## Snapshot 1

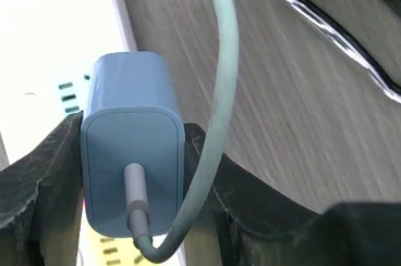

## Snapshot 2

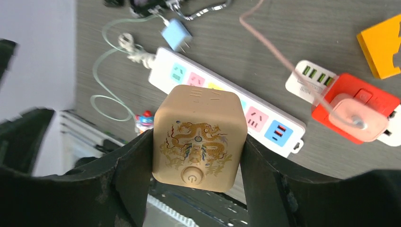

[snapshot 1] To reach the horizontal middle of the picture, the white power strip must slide right.
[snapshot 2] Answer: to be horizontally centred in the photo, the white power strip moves left.
